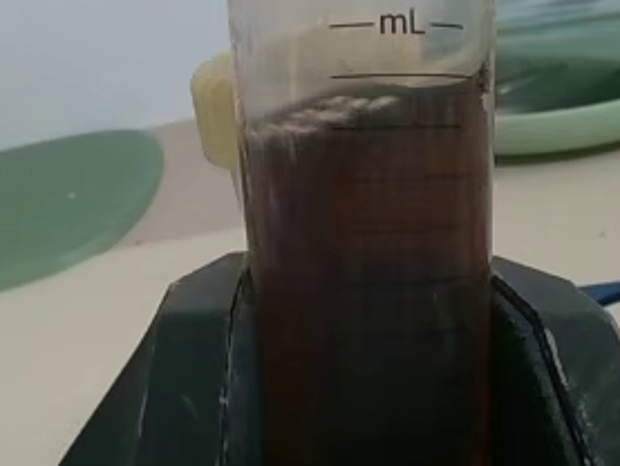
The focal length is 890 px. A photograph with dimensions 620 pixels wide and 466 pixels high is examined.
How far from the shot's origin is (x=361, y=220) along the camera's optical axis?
3.14 inches

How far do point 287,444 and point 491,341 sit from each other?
2.2 cm

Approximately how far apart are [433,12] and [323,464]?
0.04 meters

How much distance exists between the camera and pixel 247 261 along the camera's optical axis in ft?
0.32

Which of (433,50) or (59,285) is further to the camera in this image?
(59,285)

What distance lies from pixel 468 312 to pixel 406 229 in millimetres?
10

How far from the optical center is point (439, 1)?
79 mm

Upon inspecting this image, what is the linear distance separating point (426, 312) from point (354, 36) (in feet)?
0.08

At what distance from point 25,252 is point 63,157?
132 millimetres

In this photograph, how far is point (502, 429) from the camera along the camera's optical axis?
0.272 ft

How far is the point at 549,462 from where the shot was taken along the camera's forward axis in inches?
2.69

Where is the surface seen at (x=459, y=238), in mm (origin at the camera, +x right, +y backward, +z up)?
(14, -82, 0)

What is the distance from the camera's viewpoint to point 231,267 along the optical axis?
0.09 m

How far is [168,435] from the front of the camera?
0.216 ft

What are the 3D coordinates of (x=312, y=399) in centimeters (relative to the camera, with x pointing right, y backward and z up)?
(0.0, -8.3, -1.6)

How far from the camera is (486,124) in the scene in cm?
8.5

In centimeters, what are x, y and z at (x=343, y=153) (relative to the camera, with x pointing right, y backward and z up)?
(0.3, -7.9, 0.7)

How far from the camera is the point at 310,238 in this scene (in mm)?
82

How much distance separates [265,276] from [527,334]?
25mm
